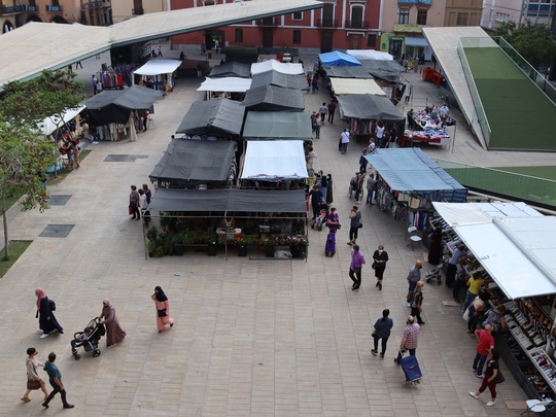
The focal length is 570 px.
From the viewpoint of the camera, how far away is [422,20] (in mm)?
52768

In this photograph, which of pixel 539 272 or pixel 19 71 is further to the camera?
pixel 19 71

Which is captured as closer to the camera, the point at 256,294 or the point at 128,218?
the point at 256,294

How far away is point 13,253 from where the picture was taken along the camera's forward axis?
53.9ft

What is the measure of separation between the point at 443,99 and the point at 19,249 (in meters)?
29.0

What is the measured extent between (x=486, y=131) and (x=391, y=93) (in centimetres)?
852

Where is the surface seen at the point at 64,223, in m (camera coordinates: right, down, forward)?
(-6.96, 0.50, 18.43)

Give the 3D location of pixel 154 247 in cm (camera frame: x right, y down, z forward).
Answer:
(-355, 113, 1636)

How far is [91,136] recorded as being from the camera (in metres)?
27.3

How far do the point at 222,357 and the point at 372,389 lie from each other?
10.5 ft

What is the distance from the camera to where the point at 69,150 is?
76.0 ft

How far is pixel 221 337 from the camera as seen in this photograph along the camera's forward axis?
12.9 m

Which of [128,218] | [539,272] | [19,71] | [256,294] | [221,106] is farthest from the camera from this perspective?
[19,71]

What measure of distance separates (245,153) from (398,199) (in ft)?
18.8

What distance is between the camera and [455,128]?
3006cm

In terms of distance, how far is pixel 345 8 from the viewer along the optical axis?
52959 mm

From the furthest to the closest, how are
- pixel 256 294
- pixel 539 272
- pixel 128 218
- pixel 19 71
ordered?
pixel 19 71 > pixel 128 218 > pixel 256 294 > pixel 539 272

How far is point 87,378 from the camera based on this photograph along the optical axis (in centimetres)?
1158

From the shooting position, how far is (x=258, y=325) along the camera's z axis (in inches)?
527

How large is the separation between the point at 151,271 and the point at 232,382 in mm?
5181

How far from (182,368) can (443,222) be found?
29.6ft

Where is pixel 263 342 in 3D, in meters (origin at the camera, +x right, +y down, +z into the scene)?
(-0.34, 3.01, 12.79)
